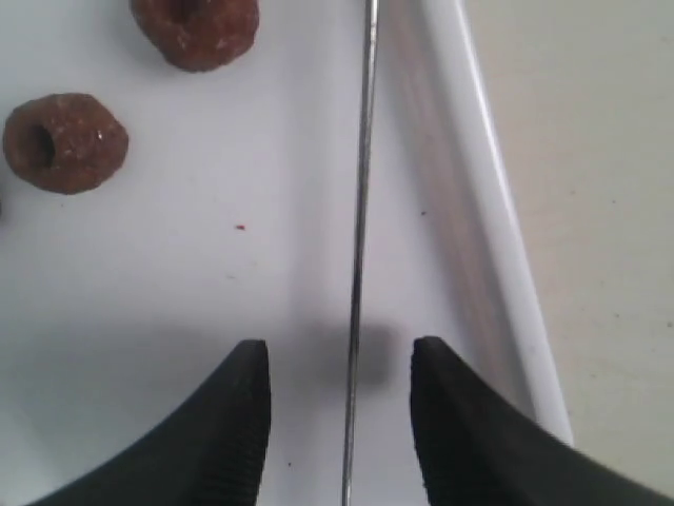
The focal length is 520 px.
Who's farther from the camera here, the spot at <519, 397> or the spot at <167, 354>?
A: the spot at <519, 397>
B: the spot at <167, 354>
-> B: the spot at <167, 354>
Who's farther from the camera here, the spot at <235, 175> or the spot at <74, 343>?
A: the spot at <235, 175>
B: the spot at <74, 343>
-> B: the spot at <74, 343>
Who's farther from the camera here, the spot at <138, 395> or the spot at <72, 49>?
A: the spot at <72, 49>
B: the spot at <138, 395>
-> B: the spot at <138, 395>
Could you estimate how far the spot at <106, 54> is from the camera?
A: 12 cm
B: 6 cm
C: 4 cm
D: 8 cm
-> A: 12 cm
